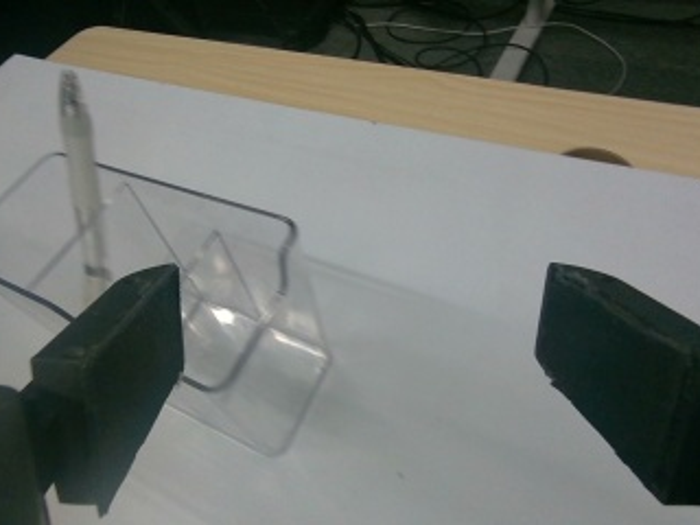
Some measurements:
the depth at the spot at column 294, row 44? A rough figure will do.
approx. 1541 mm
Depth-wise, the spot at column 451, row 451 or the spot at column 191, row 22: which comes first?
the spot at column 451, row 451
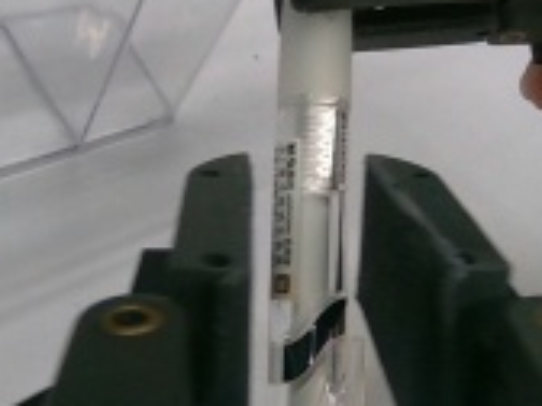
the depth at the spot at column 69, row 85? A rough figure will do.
approx. 186 mm
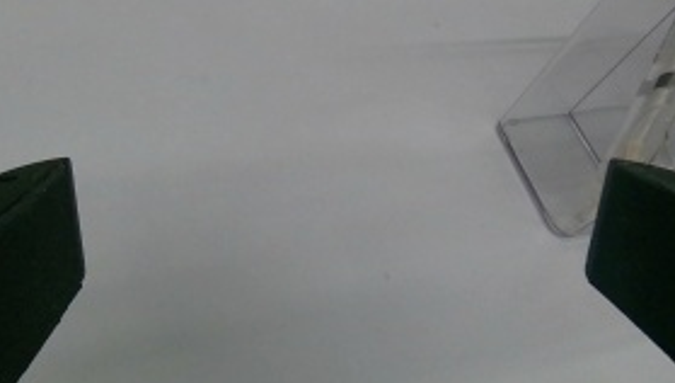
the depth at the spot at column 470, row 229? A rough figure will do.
approx. 207 mm
